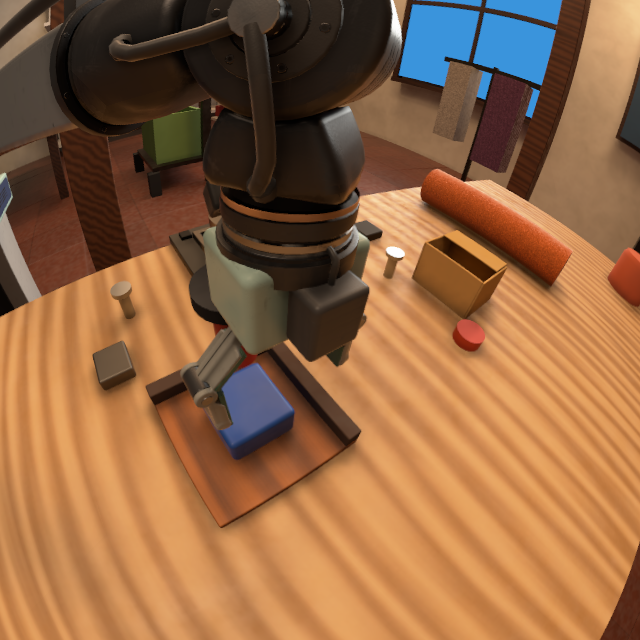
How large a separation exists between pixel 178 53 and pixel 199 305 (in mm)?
148

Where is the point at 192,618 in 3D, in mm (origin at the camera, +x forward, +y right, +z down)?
(194, -126, 295)

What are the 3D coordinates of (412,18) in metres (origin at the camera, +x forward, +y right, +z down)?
(3.147, 1.429, -4.658)

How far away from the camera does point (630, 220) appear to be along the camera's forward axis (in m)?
2.389

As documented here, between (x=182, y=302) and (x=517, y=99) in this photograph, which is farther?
(x=517, y=99)

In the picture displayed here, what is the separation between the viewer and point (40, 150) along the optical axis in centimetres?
354.5

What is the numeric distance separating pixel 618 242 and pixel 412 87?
387.3 centimetres

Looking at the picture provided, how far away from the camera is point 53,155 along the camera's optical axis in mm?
2028

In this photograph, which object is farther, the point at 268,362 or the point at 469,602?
the point at 268,362

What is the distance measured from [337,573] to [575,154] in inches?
182.52

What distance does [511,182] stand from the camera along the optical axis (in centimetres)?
200.3

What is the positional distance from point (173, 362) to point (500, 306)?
0.630m

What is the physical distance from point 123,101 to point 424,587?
1.478 ft

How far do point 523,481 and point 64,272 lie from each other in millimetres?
2414

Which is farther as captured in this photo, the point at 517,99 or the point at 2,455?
the point at 517,99

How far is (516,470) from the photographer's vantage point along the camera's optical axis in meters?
0.347

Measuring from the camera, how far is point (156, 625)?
0.584 feet

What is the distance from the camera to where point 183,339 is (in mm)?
444

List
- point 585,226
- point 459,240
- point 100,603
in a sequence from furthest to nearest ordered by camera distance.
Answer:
point 585,226 → point 459,240 → point 100,603

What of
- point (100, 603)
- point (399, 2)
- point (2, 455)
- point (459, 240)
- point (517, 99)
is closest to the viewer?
point (100, 603)

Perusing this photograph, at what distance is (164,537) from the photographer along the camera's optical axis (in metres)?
0.252

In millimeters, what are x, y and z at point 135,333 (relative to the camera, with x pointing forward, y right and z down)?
(437, -289, 21)

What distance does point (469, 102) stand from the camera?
2.239 meters
